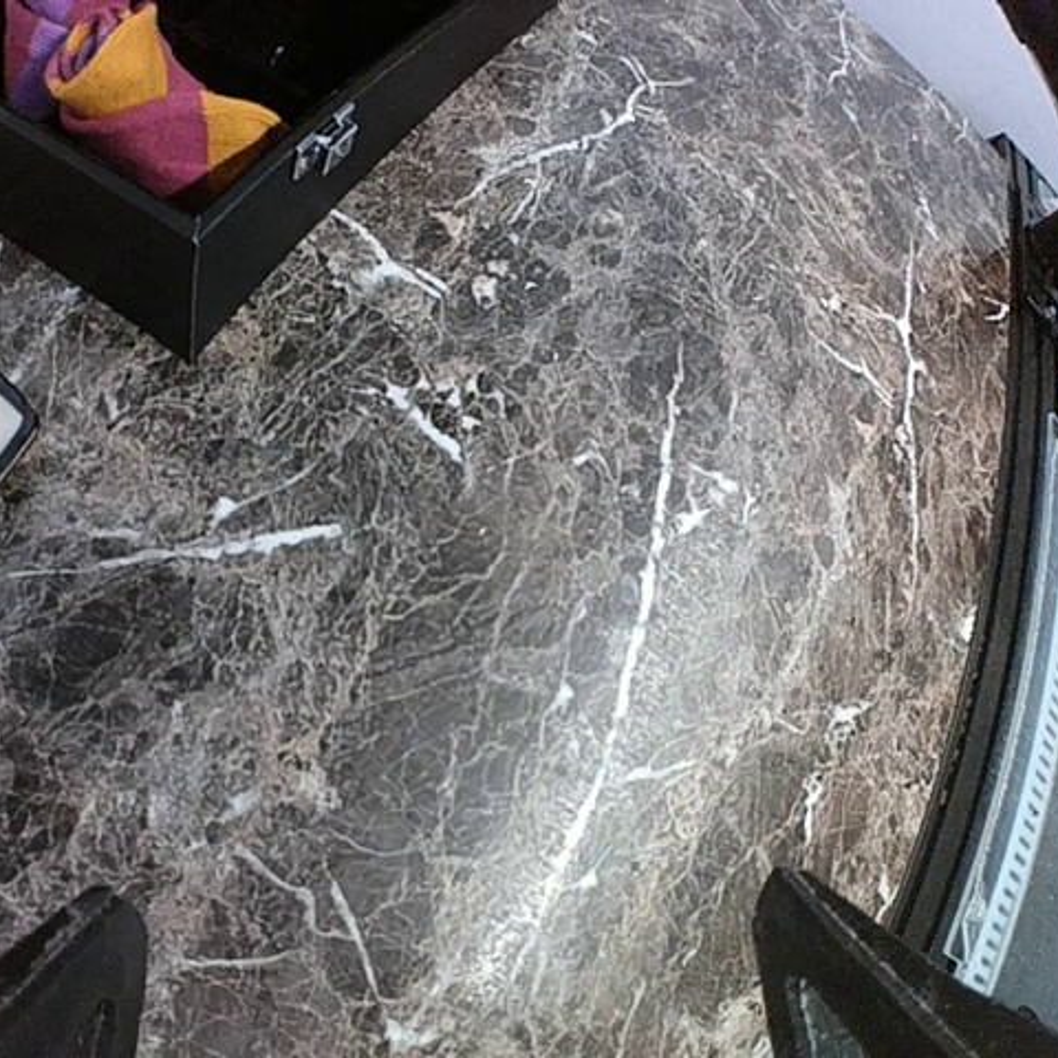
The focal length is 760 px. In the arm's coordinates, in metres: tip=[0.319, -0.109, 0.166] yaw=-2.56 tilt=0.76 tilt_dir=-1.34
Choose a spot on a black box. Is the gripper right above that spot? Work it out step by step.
Black box: pixel (173, 270)
Spot straight below the gripper: (307, 826)
Offset right in the picture ~ -0.054 m
Offset up in the picture ~ 0.162 m
Picture right, in the arm's axes = (cos(yaw), sin(yaw)) = (cos(-2.56), sin(-2.56)) = (-0.836, -0.549)
Picture up, in the arm's axes = (-sin(yaw), cos(yaw)) = (0.549, -0.836)
Move = offset right * picture right + offset up * picture up = -0.054 * (-0.836, -0.549) + 0.162 * (0.549, -0.836) = (0.134, -0.106) m
Goal = tip + move = (0.319, -0.109) + (0.134, -0.106) = (0.453, -0.215) m
Length of the move = sqrt(0.134**2 + (-0.106)**2) = 0.171 m
Lined up (within 0.02 m)? 0.171 >= 0.02, so no
